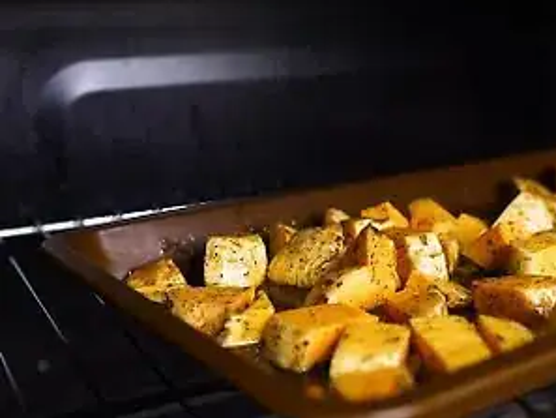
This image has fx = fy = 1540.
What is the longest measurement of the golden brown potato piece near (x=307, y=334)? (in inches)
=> Judging from the image, the golden brown potato piece near (x=307, y=334) is about 1.7 inches long.
